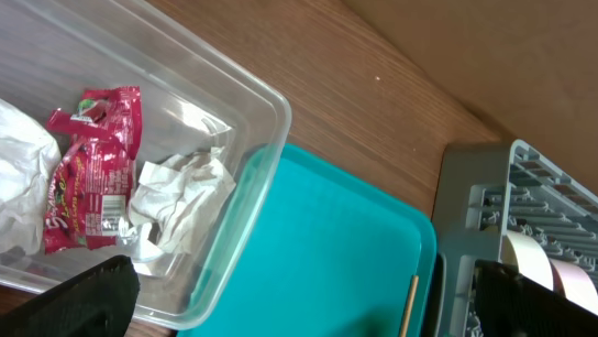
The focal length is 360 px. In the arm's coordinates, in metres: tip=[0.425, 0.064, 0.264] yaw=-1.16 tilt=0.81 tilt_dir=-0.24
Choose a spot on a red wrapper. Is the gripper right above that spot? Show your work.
Red wrapper: at (92, 182)
Spot straight below the gripper: (150, 225)
Error right in the image: about -0.045 m
Error up in the image: about 0.034 m
Image right, in the arm's axes = (cos(yaw), sin(yaw)) = (cos(-1.16), sin(-1.16)) = (0.399, -0.917)
Image up, in the arm's axes = (-sin(yaw), cos(yaw)) = (0.917, 0.399)
Move = error right * image right + error up * image up = -0.045 * (0.399, -0.917) + 0.034 * (0.917, 0.399) = (0.013, 0.055) m
Target = tip + move = (0.425, 0.064) + (0.013, 0.055) = (0.438, 0.119) m
Distance to move = sqrt(0.013^2 + 0.055^2) = 0.057 m
Lined up (within 0.02 m)? 0.057 >= 0.02, so no
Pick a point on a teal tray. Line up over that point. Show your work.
Teal tray: at (342, 242)
Spot straight below the gripper: (150, 225)
Error right in the image: about 0.220 m
Error up in the image: about -0.027 m
Image right, in the arm's axes = (cos(yaw), sin(yaw)) = (cos(-1.16), sin(-1.16)) = (0.399, -0.917)
Image up, in the arm's axes = (-sin(yaw), cos(yaw)) = (0.917, 0.399)
Move = error right * image right + error up * image up = 0.220 * (0.399, -0.917) + (-0.027) * (0.917, 0.399) = (0.063, -0.213) m
Target = tip + move = (0.425, 0.064) + (0.063, -0.213) = (0.488, -0.149) m
Distance to move = sqrt(0.063^2 + (-0.213)^2) = 0.222 m
Lined up to begin with (within 0.02 m)? 0.222 >= 0.02, so no
